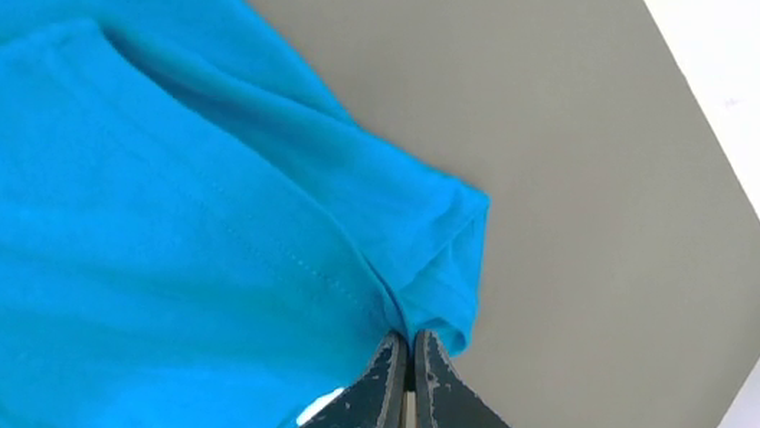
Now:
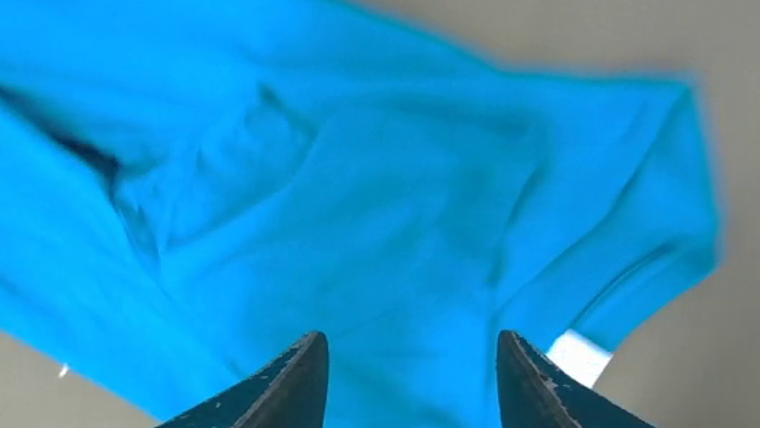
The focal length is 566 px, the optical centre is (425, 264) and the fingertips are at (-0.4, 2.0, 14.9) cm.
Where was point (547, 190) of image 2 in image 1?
[364, 245]
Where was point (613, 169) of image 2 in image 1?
[423, 246]
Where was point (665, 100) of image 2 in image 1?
[477, 204]
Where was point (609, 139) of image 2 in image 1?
[427, 220]
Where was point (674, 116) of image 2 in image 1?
[474, 220]
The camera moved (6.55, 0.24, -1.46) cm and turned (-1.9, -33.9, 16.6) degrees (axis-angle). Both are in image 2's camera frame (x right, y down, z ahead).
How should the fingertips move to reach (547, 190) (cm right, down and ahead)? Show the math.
Same point in image 1: (364, 245)
Lens distortion: small
Without the rotation = (364, 245) rotated by (1.9, 33.9, -16.6) degrees = (711, 189)
Shift in x = 711 - 547 = 164 px
Pixels from centre = 711 - 425 = 286 px
Depth = (focal length × move right - pixels from centre × move ahead) / shift = (566 × 6.55 - 286 × (-1.46)) / 164 = (3707.3 - (-417.56)) / 164 = 4124.86 / 164 = 25.2 cm
Right of the camera = (x - centre x) × depth / focal length = (547 - 425) × 25.2 / 566 = 5.4 cm
Down from the camera = (y - centre y) × depth / focal length = (190 - 264) × 25.2 / 566 = -3.3 cm
From the fingertips = (right, down, depth) - fingertips = (5.4, -3.3, 25.2) - (-0.4, 2.0, 14.9) = (5.8, -5.3, 10.3) cm
If I closed now, would that point be between the fingertips? no
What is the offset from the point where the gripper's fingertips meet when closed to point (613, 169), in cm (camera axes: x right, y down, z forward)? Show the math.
Same point in image 1: (423, 246)
Lens distortion: small
Without the rotation = (423, 246) rotated by (1.9, 33.9, -16.6) degrees = (787, 167)
Shift in x = 787 - 613 = 174 px
Pixels from centre = 787 - 425 = 362 px
Depth = (focal length × move right - pixels from centre × move ahead) / shift = (566 × 6.55 - 362 × (-1.46)) / 174 = (3707.3 - (-528.52)) / 174 = 4235.82 / 174 = 24.3 cm
Right of the camera = (x - centre x) × depth / focal length = (613 - 425) × 24.3 / 566 = 8.1 cm
Down from the camera = (y - centre y) × depth / focal length = (169 - 264) × 24.3 / 566 = -4.1 cm
From the fingertips = (right, down, depth) - fingertips = (8.1, -4.1, 24.3) - (-0.4, 2.0, 14.9) = (8.5, -6.1, 9.4) cm
If I closed now, would that point be between the fingertips? no
